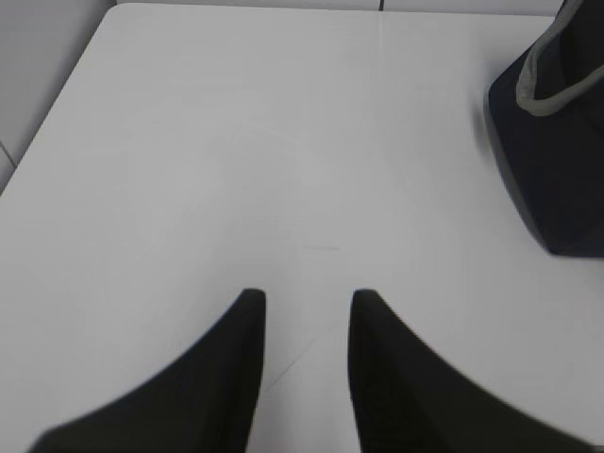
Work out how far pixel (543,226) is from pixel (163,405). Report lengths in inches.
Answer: 17.2 inches
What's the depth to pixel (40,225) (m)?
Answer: 0.453 metres
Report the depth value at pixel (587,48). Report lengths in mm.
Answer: 391 millimetres
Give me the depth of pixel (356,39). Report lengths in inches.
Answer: 25.8 inches
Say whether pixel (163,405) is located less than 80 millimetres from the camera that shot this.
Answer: yes
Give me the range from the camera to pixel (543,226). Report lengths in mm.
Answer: 430 millimetres
